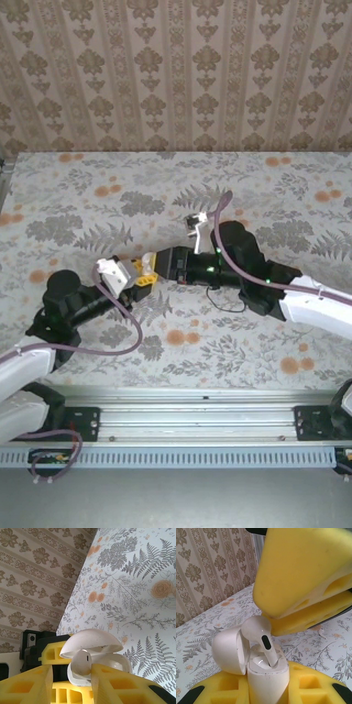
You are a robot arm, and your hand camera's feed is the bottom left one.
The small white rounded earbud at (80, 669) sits 0.6 cm from the gripper's fingertips.
